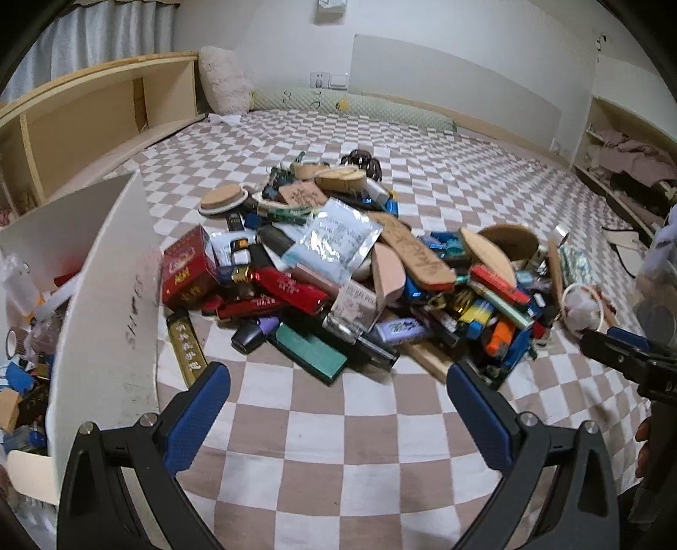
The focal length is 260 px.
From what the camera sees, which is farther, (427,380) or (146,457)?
(427,380)

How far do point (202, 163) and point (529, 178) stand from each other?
1006mm

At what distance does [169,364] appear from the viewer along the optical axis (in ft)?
0.584

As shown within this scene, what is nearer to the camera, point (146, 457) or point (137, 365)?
point (146, 457)

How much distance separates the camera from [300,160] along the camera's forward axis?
0.480 meters

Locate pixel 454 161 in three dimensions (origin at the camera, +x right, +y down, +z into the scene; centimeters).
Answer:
(33.8, -36.9, 62.1)

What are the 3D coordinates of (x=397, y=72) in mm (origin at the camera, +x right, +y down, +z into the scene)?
(273, -964, 825)

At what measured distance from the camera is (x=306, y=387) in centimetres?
18.9

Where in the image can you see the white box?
[111, 262]

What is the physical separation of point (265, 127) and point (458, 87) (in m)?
0.909

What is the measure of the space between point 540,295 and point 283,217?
12.94 inches

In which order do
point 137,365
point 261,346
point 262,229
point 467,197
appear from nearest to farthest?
point 137,365 → point 261,346 → point 262,229 → point 467,197

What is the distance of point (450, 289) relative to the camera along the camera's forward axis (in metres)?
0.221

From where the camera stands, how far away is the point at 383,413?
17.8 centimetres

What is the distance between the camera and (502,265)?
0.771 ft

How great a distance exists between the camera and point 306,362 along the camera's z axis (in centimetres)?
20.0

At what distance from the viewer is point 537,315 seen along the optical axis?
221 mm

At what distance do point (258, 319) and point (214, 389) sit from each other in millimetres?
129
